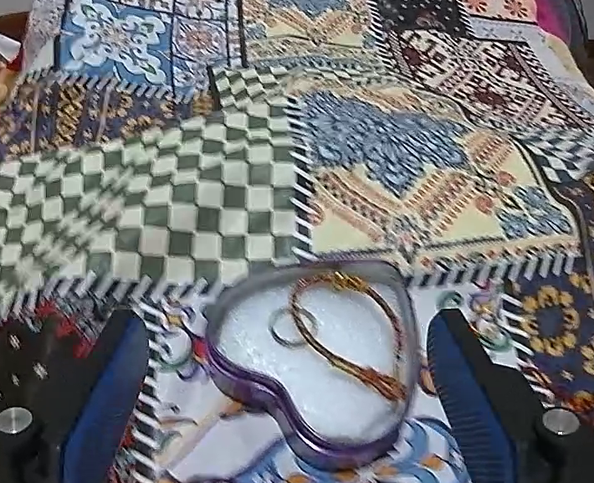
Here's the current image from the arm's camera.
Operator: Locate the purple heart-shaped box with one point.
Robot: (313,428)
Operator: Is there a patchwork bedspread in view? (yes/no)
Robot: Yes
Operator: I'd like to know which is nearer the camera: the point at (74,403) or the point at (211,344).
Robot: The point at (74,403)
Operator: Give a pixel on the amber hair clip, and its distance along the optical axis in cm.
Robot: Can't see any amber hair clip
